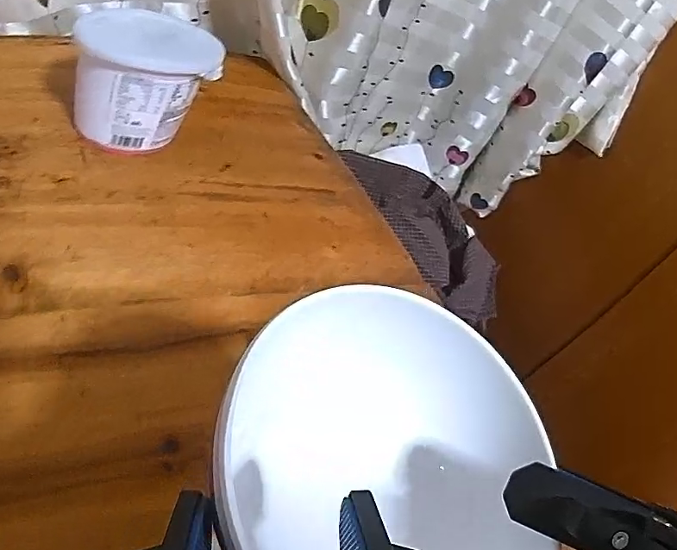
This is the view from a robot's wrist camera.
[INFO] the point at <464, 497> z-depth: 0.160 metres
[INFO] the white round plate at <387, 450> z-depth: 0.167 metres
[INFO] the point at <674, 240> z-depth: 0.810 metres
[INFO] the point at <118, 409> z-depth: 0.248 metres
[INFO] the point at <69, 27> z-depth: 0.503 metres
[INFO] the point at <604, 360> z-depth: 0.926 metres
